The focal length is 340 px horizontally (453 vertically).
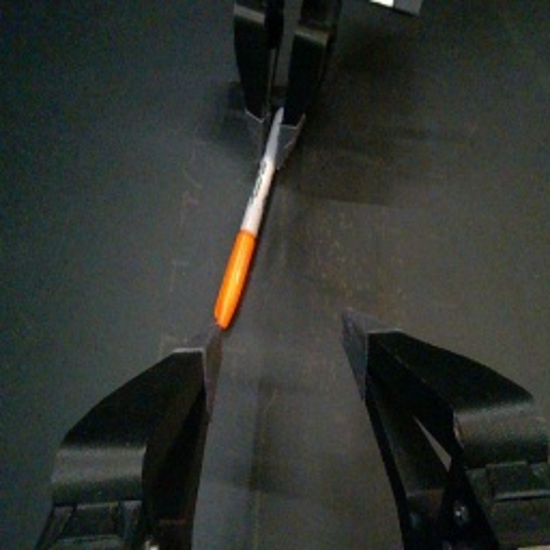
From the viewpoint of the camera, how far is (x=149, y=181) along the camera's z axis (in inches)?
8.74
